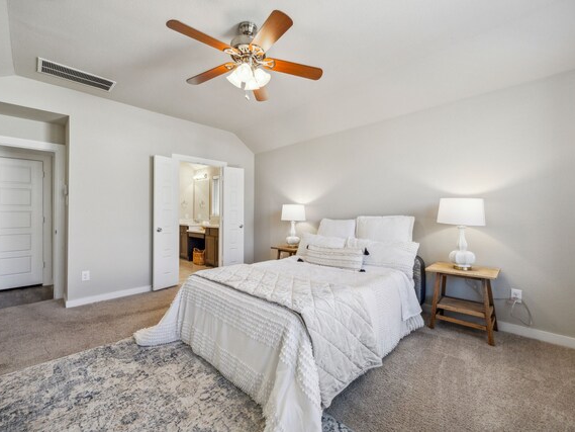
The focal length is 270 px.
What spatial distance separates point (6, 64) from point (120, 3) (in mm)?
1725

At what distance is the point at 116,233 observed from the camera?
3720mm

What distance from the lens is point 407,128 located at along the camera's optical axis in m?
3.27

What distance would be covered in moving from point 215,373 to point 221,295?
537 millimetres

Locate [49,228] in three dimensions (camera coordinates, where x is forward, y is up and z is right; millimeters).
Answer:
(4370, -189, -3733)

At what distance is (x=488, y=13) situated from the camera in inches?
77.3

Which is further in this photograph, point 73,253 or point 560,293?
point 73,253

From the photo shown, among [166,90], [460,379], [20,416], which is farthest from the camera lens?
[166,90]

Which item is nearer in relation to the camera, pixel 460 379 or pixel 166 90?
pixel 460 379

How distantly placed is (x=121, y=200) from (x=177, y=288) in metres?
1.46

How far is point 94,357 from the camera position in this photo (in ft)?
7.11

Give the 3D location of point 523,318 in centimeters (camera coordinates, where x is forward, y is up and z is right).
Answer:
(250, -96, 222)

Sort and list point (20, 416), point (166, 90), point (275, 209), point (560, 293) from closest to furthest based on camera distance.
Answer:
1. point (20, 416)
2. point (560, 293)
3. point (166, 90)
4. point (275, 209)

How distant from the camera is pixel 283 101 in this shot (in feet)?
11.8

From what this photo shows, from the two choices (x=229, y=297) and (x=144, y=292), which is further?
(x=144, y=292)

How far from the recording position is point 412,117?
3224 mm

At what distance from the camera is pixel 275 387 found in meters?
1.40

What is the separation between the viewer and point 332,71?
2807 mm

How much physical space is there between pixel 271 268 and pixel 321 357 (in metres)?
1.26

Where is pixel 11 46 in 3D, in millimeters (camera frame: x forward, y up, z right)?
(2489, 1512, -2452)

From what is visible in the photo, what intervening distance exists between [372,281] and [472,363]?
3.10ft

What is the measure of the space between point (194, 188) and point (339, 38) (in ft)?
18.3

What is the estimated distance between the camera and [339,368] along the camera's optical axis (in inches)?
63.5
